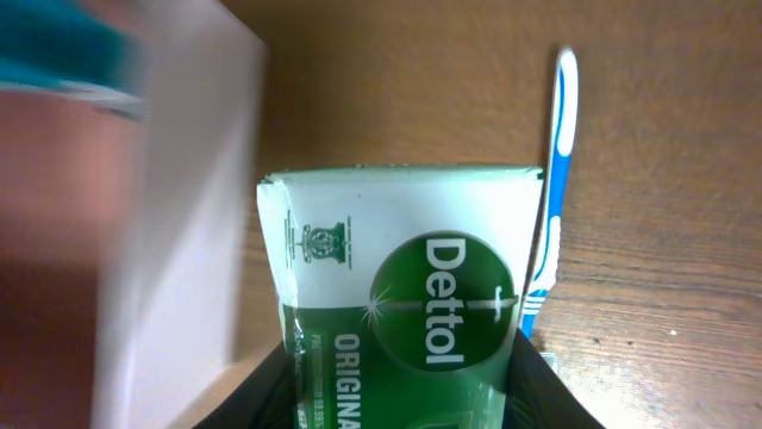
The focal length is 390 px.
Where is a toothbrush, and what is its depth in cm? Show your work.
Location: (567, 76)
Edge pixels: (536, 314), (572, 52)
Span in the image = √((572 − 536)² + (314 − 52)²) = 264 px
True span ≈ 13.3 cm
Distance = focal length × true span / span in the image = 390 × 13.3 / 264 = 19.6 cm
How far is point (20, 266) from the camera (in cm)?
24.2
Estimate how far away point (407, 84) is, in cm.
20.7
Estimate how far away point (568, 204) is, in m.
0.202
